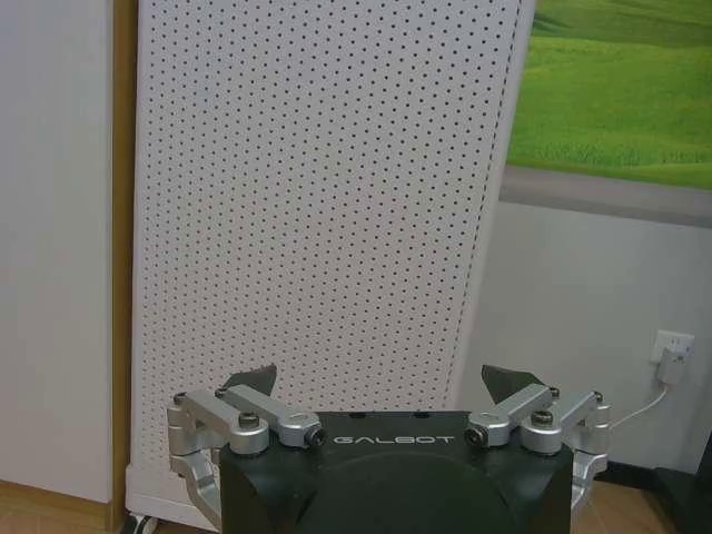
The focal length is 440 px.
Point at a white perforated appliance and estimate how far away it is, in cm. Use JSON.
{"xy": [323, 141], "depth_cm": 61.3}
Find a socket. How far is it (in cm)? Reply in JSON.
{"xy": [675, 342], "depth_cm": 104.9}
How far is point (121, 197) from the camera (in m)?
0.681
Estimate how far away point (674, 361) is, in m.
1.031
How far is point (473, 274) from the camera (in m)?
0.626
